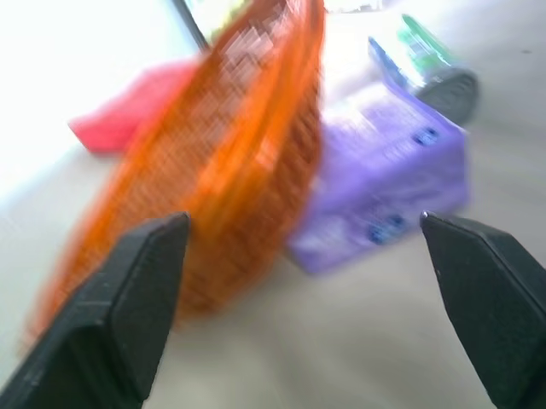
* **the spot at [147, 158] depth:** 24 cm.
* **farthest of the spot at [486, 365] and the spot at [381, 192]:** The spot at [381, 192].
* **farther from viewpoint the spot at [451, 279] vs the spot at [212, 103]:** The spot at [212, 103].
* **farthest of the spot at [403, 34] and the spot at [451, 253]:** The spot at [403, 34].
* **estimated 3D distance, the spot at [212, 103] to the spot at [451, 279]:** 20 cm.
* **the spot at [147, 158] to the spot at [381, 192] dist:** 16 cm.
